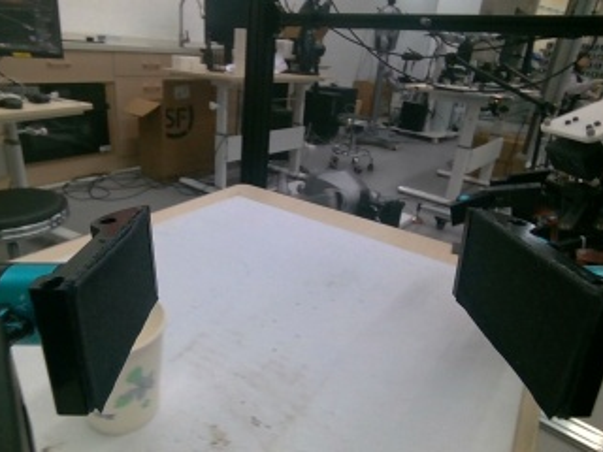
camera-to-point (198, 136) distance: 9.0 ft
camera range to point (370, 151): 13.5 ft
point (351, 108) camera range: 15.7 ft
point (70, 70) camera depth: 7.9 ft
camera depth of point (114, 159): 9.2 ft
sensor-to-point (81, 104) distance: 5.1 ft
